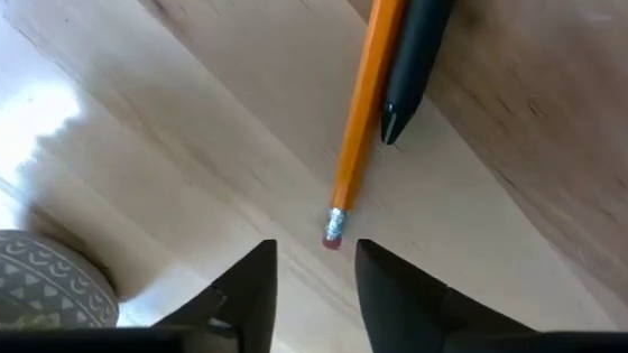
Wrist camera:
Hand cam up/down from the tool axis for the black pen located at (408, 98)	up
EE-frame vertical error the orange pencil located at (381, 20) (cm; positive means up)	+7
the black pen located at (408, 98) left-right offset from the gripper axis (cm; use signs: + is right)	+2
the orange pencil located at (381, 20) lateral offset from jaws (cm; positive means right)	+1
